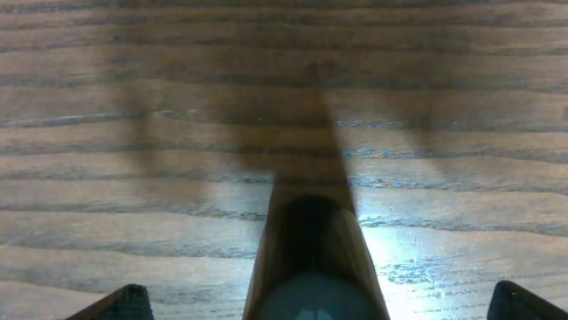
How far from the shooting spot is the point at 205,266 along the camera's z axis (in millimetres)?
138

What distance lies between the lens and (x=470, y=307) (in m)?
0.137

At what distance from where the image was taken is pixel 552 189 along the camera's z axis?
123 millimetres

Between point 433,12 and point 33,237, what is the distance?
154 mm

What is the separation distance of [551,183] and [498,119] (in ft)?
0.101

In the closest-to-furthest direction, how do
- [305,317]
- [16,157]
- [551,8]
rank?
1. [305,317]
2. [551,8]
3. [16,157]

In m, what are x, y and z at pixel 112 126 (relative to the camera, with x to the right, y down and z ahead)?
(-0.055, -0.011, 0.127)

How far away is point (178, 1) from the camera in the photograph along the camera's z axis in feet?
0.381

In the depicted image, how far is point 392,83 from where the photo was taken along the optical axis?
0.118m

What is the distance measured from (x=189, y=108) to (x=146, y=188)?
0.105 ft

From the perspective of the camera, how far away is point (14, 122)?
0.422 ft

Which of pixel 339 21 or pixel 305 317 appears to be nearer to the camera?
pixel 305 317

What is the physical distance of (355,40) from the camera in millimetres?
116

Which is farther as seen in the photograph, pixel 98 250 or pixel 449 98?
pixel 98 250

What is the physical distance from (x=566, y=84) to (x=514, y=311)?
0.078 metres

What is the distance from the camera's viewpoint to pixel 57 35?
0.121 m

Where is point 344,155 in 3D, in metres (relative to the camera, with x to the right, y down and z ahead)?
(0.020, -0.001, 0.125)

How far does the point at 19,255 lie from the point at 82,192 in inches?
1.41

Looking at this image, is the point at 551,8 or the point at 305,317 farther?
the point at 551,8

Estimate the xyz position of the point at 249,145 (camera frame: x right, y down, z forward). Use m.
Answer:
(-0.011, -0.005, 0.126)

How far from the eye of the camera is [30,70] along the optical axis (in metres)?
0.124

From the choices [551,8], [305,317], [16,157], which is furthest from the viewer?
[16,157]
